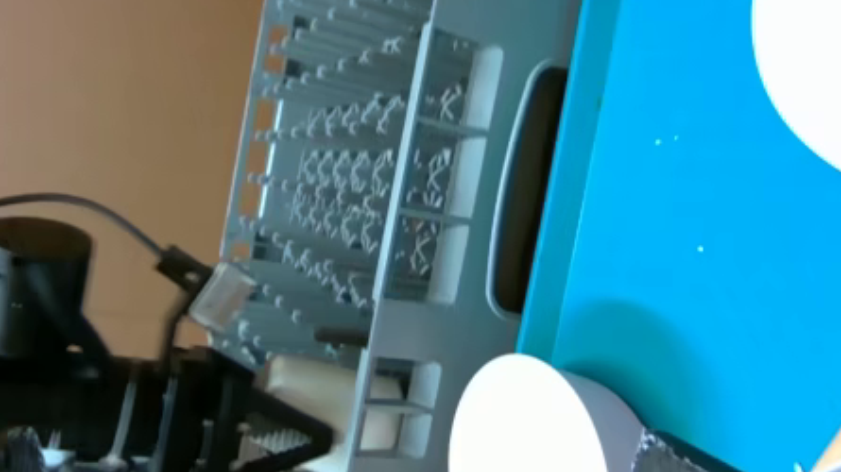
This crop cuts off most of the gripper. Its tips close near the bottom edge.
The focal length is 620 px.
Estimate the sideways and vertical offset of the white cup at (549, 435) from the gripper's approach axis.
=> right 0.099 m, down 0.133 m
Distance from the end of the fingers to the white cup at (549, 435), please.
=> 0.225 m
